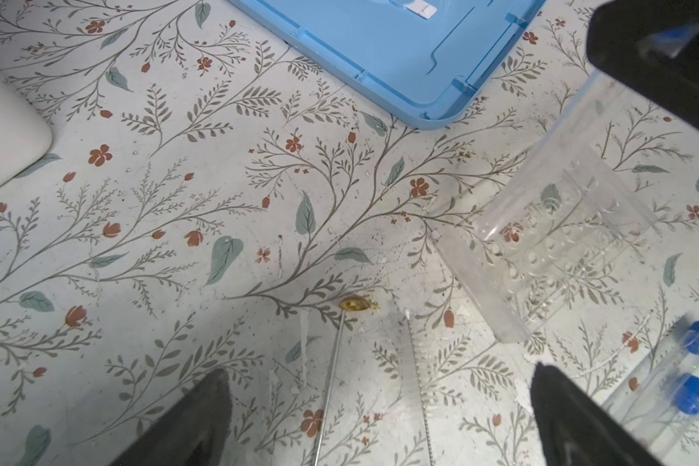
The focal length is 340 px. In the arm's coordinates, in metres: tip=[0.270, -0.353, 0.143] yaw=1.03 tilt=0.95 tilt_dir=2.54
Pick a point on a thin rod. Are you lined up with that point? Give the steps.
Thin rod: at (327, 402)
Where the gripper would land, going straight down: (360, 386)
Error right in the image ≈ -0.020 m
Error up in the image ≈ -0.007 m
Image right, in the arm's axes = (cos(yaw), sin(yaw)) = (cos(1.03), sin(1.03)) = (0.515, 0.857)
Image up, in the arm's axes = (-sin(yaw), cos(yaw)) = (-0.857, 0.515)
Move = error right * image right + error up * image up = -0.020 * (0.515, 0.857) + (-0.007) * (-0.857, 0.515) = (-0.004, -0.021) m
New position = tip + move = (0.270, -0.353) + (-0.004, -0.021) = (0.266, -0.374) m
Length of the move = sqrt((-0.004)^2 + (-0.021)^2) = 0.021 m
Lined up (within 0.02 m)? 0.021 >= 0.02, so no
